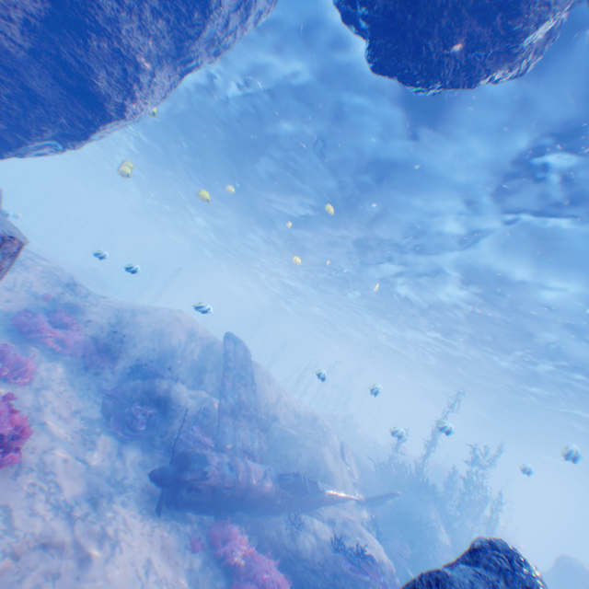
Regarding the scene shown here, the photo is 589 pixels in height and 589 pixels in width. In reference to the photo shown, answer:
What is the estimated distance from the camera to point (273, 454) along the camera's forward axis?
38.1 ft

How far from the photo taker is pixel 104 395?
412 inches

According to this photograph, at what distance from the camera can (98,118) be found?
7.04 meters

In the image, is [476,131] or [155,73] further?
[476,131]

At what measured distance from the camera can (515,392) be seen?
2536 centimetres

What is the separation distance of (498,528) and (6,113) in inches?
1455

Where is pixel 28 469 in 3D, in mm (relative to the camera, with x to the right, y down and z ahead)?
(-5297, 3486, 5855)

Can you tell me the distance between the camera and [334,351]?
6450 cm

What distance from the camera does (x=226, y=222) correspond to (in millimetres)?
29375

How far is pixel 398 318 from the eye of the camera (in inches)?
1021

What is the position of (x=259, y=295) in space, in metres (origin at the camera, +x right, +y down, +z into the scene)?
(-6.88, 0.27, 57.19)

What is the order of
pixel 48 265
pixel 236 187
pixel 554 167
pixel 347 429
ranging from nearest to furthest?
pixel 554 167 → pixel 48 265 → pixel 236 187 → pixel 347 429

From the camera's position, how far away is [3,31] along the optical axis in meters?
5.46

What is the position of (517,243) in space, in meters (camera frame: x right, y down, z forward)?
(8.75, -2.00, 11.55)

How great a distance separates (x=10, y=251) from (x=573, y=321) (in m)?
19.9

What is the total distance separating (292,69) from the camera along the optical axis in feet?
34.4

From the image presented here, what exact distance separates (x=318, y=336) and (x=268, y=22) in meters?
52.7

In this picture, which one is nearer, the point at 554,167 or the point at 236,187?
the point at 554,167

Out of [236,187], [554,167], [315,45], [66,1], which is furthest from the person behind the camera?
[236,187]

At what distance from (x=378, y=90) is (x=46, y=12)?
8400 mm

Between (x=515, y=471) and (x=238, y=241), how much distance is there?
82733 mm

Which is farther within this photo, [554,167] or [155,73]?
[554,167]

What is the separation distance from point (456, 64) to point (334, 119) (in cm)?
697
